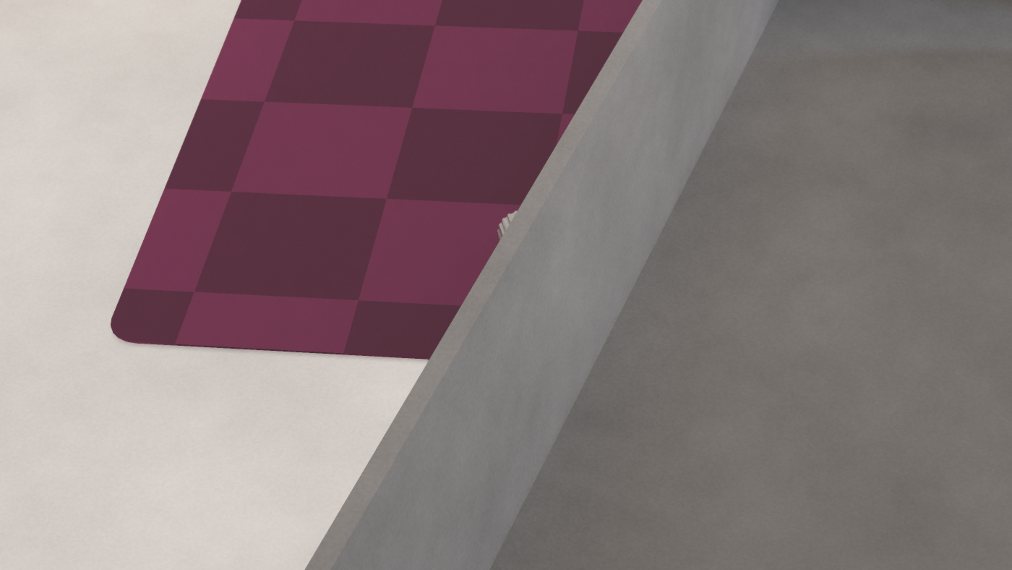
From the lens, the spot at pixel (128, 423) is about 21.5 in away.
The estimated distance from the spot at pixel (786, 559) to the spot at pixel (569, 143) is 4.1 in.
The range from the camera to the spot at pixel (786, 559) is 19.6 in.
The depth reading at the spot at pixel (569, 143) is 19.7 in.
